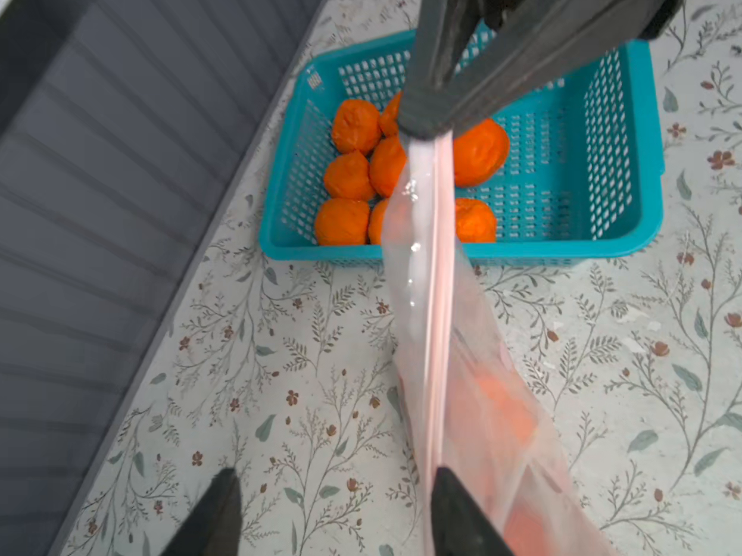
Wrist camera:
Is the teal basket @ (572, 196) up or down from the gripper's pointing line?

down

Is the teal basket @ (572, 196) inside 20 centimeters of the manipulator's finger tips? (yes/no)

no

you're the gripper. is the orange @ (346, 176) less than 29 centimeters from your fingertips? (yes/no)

no

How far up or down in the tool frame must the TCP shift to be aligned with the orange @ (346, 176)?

4.4 centimeters down

